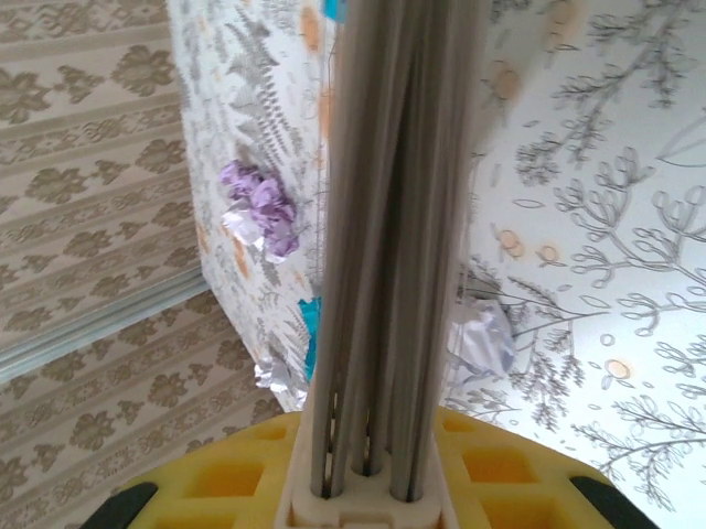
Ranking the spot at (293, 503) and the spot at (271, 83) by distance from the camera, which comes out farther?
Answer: The spot at (271, 83).
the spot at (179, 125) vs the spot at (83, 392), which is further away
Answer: The spot at (83, 392).
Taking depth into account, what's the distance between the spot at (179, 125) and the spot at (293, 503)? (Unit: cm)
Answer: 62.0 cm.
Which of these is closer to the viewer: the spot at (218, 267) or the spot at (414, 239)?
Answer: The spot at (414, 239).
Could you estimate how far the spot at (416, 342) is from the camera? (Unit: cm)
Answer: 6.5 cm.
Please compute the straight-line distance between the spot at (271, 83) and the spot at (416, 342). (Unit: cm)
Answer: 29.1 cm.
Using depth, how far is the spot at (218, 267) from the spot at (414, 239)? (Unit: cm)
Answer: 69.0 cm.
